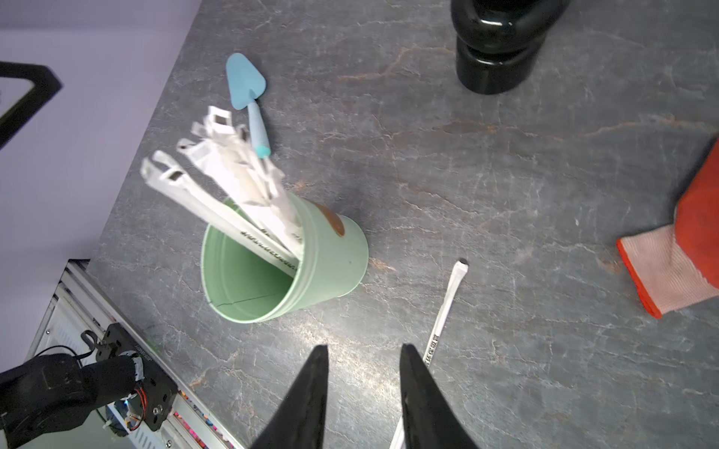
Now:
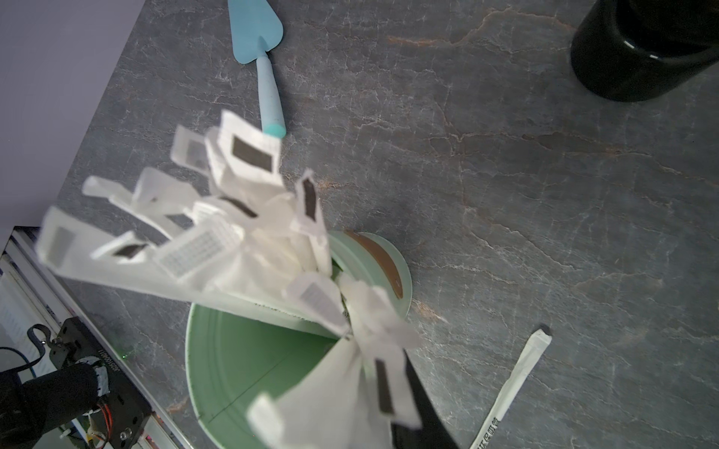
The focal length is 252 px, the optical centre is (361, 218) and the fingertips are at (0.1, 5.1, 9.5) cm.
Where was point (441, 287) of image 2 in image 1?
[389, 244]
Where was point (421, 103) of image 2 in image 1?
[363, 117]
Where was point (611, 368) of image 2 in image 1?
[512, 281]
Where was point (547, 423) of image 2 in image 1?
[473, 333]
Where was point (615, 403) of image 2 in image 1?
[519, 307]
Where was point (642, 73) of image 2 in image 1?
[488, 74]
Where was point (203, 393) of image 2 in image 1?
[211, 292]
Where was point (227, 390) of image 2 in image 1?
[228, 297]
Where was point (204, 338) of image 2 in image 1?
[212, 261]
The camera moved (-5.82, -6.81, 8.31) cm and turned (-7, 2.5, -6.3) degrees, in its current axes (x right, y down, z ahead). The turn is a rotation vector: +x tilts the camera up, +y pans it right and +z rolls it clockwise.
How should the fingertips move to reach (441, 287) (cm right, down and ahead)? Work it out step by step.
Same point in image 1: (389, 244)
Lens distortion: small
Without the rotation = (389, 244) rotated by (7, -2.5, 6.3) degrees = (376, 215)
Shift in y = 215 - 287 = -72 px
Pixels from centre = 215 - 218 = -3 px
Depth = (focal length * move down - pixels from centre * move ahead) / shift = (252 * (-6.81) - (-3) * 8.31) / (-72) = (-1716.12 - (-24.93)) / (-72) = -1691.19 / (-72) = 23.5 cm
Right of the camera: about 7.5 cm
Down from the camera: about 6.0 cm
Offset = (right, down, depth) - fingertips = (7.5, 6.0, 23.5) - (0.1, 5.1, 9.5) = (7.4, 0.9, 14.0) cm
Between the fingers? no
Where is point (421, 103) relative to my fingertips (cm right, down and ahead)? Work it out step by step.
Same point in image 1: (363, 117)
Lens distortion: small
Without the rotation = (363, 117) rotated by (7, -2.5, 6.3) degrees = (365, 80)
Shift in x = 365 - 421 = -56 px
Pixels from centre = 365 - 361 = 4 px
Depth = (focal length * move right - pixels from centre * move ahead) / shift = (252 * (-5.82) - 4 * 8.31) / (-56) = (-1466.64 - 33.24) / (-56) = -1499.88 / (-56) = 26.8 cm
Right of the camera: about 6.4 cm
Down from the camera: about -11.3 cm
Offset = (right, down, depth) - fingertips = (6.4, -11.3, 26.8) - (0.1, 5.1, 9.5) = (6.3, -16.4, 17.3) cm
Between the fingers? no
